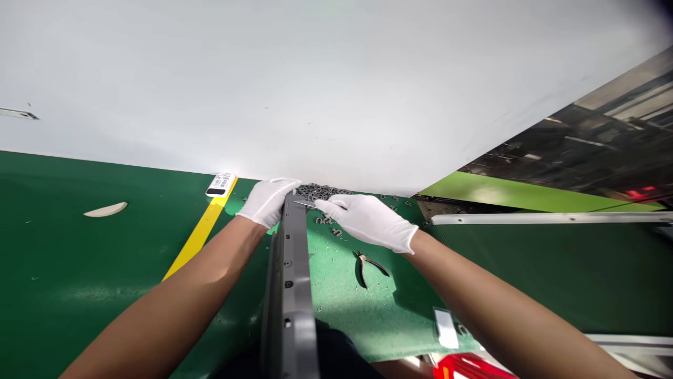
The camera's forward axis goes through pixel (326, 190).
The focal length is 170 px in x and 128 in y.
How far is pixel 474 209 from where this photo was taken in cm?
248.6

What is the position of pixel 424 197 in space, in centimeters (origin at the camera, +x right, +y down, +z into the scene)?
(104.7, 10.4, 178.4)

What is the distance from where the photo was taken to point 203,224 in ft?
1.902

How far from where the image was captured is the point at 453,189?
57.87 inches

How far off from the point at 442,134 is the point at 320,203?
1.900 feet

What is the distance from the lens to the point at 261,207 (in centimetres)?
25.8

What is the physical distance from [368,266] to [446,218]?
0.424 meters

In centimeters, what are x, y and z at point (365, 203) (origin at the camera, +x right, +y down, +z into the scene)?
(5.2, 2.4, 22.7)

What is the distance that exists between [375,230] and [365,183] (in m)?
0.654

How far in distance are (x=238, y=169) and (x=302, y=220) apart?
55.9 centimetres

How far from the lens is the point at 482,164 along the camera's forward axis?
153.2 centimetres

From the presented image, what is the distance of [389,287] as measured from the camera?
0.592 m

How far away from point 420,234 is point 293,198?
0.194 metres

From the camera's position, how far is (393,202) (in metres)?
0.888

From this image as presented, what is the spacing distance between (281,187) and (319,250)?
17.54 inches

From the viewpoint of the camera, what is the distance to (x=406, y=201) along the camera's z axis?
0.907 metres

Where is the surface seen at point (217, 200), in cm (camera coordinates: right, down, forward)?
(-41.9, 4.8, 64.6)

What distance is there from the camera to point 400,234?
0.199 meters
